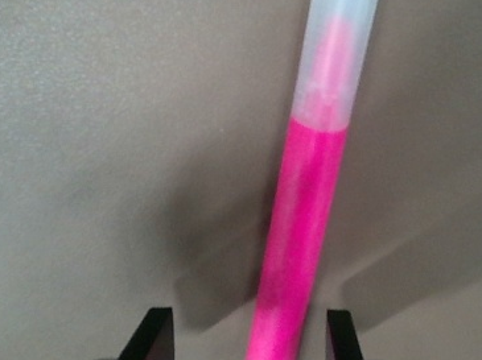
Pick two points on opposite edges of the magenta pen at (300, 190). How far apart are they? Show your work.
Actual span ≈ 1.5 cm
Edges: (277, 185), (331, 197)
Apparent span = √((331 − 277)² + (197 − 185)²) = 55 px
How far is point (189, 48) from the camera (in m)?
0.133
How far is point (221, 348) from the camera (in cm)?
17.4
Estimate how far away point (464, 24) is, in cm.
13.1
